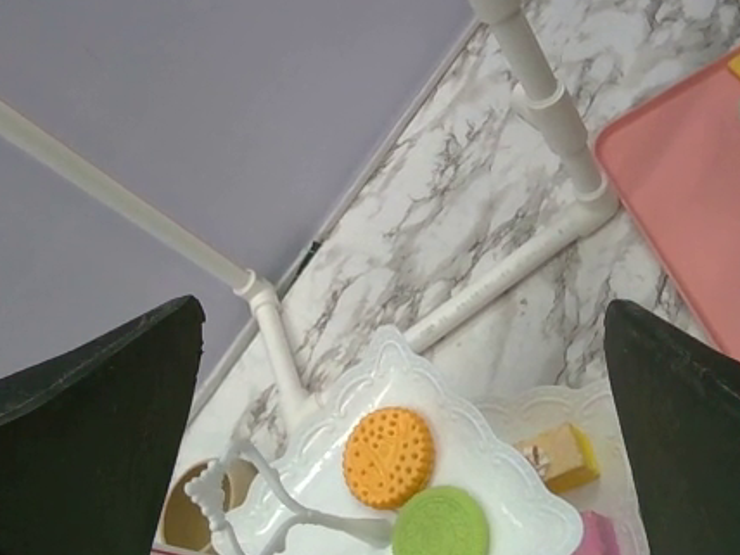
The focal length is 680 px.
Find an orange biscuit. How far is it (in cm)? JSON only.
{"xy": [389, 445], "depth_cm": 32.6}
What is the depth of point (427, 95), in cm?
87.7
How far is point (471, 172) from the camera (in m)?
0.768
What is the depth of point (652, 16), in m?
0.753
